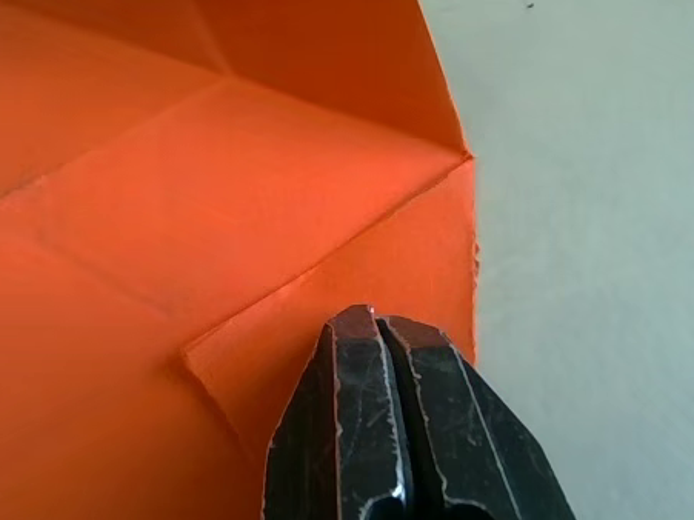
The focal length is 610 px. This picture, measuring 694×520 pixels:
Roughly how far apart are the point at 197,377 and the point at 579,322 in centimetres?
7.1

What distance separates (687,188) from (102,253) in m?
0.124

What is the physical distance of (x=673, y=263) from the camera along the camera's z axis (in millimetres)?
124

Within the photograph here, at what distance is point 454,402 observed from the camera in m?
0.069

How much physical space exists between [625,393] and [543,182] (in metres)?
0.046

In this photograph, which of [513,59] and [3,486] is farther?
[513,59]

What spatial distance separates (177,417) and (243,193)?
4.7cm

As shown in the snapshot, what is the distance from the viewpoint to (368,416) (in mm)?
66

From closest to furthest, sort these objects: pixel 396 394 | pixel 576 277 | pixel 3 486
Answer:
pixel 396 394, pixel 3 486, pixel 576 277

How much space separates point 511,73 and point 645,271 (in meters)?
0.055

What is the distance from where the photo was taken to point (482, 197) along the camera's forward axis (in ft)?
0.413

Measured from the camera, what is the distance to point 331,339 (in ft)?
0.293

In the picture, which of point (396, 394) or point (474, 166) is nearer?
point (396, 394)

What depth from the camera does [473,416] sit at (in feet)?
0.222

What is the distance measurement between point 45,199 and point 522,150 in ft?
0.327

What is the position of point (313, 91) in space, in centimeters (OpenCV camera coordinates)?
(-0.8, -3.7, 13.4)

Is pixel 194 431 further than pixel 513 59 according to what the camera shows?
No

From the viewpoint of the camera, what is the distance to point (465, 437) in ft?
0.213

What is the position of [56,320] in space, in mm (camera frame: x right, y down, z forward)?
(-51, 11, 103)

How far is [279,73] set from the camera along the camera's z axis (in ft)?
0.437

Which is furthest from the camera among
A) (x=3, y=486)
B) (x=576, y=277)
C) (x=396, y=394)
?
(x=576, y=277)

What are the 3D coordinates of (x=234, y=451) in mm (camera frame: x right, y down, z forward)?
(-18, 30, 94)

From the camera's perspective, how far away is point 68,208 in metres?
0.115
